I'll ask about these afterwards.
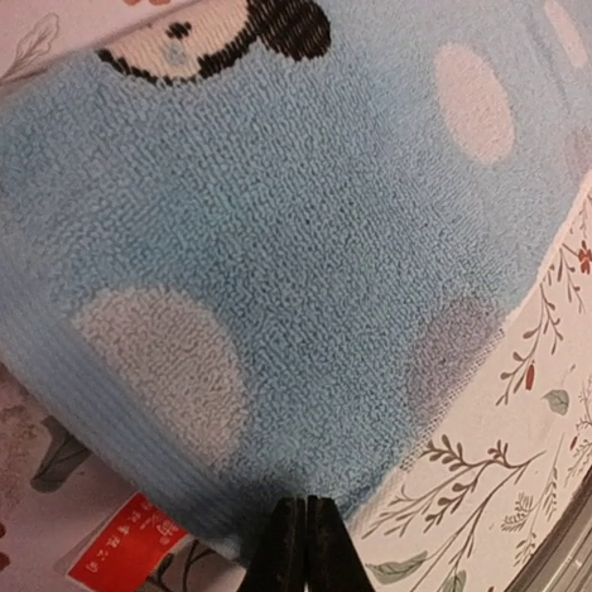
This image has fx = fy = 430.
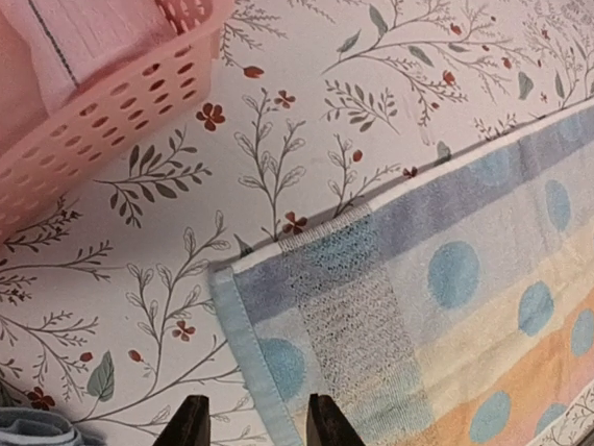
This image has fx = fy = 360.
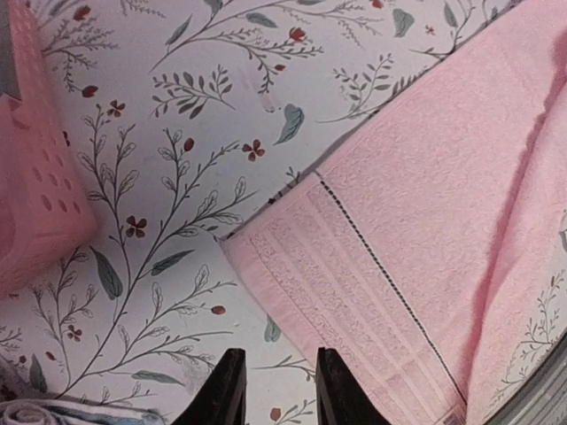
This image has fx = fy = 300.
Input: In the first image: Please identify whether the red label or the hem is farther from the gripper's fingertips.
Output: The red label.
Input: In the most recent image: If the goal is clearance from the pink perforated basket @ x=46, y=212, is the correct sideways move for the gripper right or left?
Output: Right.
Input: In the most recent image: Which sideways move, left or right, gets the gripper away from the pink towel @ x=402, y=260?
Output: Left.
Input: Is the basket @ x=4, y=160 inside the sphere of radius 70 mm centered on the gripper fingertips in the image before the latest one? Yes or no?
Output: No.
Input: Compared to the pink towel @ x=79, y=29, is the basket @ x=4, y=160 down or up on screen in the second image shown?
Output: Down.
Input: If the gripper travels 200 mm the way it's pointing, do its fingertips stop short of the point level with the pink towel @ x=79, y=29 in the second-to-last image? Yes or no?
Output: No.
